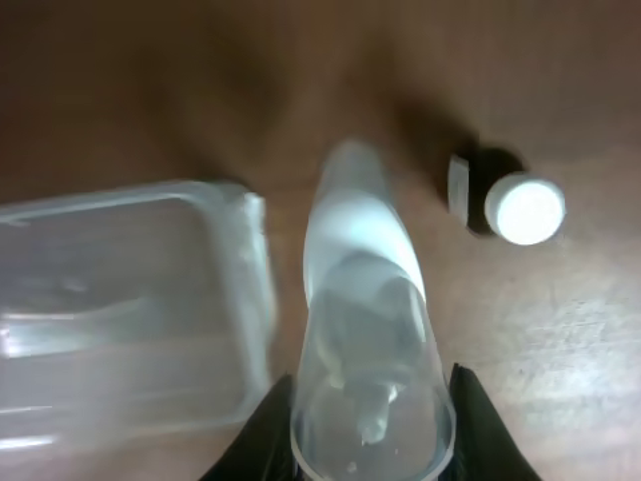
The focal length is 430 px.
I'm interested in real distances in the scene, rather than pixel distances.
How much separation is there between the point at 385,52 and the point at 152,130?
16.6cm

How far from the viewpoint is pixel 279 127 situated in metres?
0.296

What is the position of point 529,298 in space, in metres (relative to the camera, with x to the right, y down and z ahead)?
(0.153, 0.043, 0.308)

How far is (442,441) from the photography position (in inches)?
2.94

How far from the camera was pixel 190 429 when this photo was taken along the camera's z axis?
14.35 inches

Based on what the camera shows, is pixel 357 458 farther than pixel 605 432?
No

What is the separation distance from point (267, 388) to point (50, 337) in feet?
0.580

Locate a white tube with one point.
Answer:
(358, 267)

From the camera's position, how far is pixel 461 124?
283mm

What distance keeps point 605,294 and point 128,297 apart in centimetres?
35.5

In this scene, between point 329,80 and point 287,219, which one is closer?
point 329,80

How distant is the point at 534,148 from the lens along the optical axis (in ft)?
0.924

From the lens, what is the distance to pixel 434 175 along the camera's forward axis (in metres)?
0.293

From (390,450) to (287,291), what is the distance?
10.01 inches

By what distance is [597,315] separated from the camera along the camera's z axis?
30.7cm

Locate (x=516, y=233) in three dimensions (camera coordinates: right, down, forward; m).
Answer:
(0.087, -0.003, 0.188)

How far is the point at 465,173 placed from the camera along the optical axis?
0.241 m
